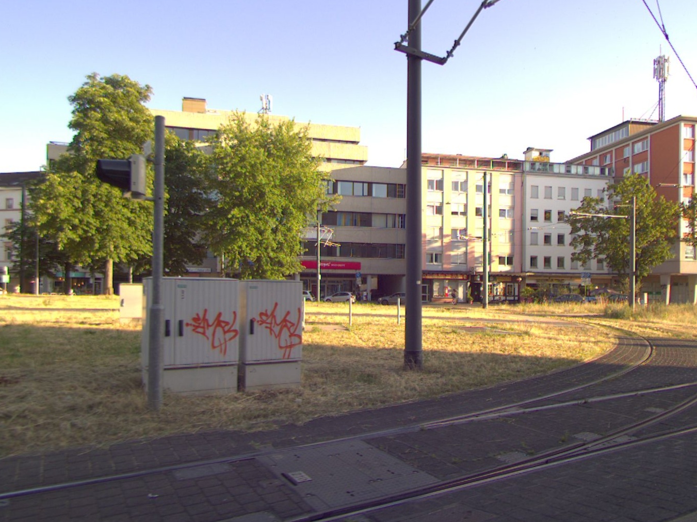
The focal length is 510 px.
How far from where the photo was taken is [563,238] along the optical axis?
66835 mm

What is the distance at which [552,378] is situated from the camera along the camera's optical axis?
8247 mm

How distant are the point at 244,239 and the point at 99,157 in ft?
38.1

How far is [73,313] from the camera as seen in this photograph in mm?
15443

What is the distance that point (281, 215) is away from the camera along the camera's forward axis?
145 ft

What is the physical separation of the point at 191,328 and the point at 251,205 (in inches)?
1377

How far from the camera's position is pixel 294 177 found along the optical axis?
42385 mm

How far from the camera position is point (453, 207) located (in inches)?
2529

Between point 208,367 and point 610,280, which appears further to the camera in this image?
point 610,280

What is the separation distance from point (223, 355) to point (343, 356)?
9.83 ft

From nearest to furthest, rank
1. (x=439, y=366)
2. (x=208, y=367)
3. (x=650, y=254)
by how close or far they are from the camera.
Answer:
(x=208, y=367) → (x=439, y=366) → (x=650, y=254)

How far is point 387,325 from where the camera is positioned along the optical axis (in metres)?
15.0

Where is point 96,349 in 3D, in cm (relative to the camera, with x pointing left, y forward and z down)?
(440, 890, 148)

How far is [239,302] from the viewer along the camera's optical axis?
272 inches

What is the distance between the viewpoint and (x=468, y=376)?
25.9 ft

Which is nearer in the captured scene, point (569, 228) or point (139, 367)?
point (139, 367)

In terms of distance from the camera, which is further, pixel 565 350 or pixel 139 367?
pixel 565 350

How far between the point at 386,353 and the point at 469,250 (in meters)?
56.4

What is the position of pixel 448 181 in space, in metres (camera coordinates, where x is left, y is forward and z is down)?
(-12.51, 64.04, -9.57)

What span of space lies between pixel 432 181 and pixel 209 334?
59551 millimetres

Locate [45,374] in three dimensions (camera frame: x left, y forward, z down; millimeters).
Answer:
(3808, 6388, 1376)

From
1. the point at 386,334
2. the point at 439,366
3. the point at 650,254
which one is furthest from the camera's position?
the point at 650,254

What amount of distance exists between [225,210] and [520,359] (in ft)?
121
